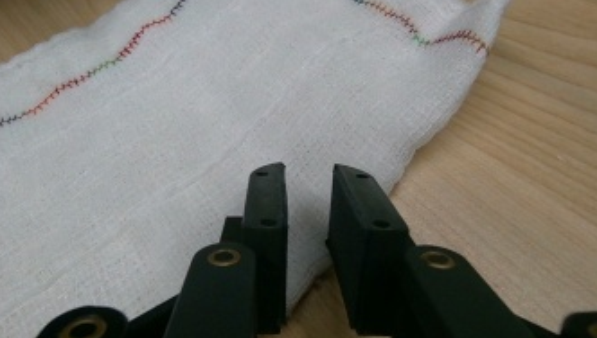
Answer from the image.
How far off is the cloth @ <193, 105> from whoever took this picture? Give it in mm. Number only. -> 139
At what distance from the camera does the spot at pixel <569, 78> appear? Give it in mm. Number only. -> 141
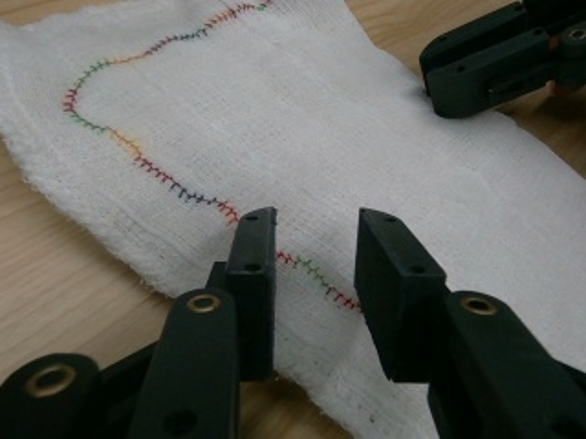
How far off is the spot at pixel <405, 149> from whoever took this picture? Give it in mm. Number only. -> 148
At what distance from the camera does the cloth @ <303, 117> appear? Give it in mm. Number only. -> 137
